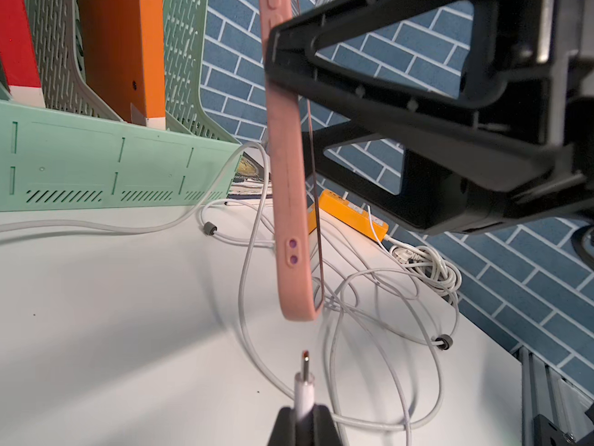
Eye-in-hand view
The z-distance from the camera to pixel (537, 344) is 54 centimeters.
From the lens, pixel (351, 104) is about 9 centimeters away.
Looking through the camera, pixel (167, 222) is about 34 centimeters away.
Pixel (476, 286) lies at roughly 59 centimeters from the camera.
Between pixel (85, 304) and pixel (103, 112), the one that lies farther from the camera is pixel (103, 112).
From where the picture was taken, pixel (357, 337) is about 34 centimeters away.
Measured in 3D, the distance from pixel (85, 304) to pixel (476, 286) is 63 centimeters.
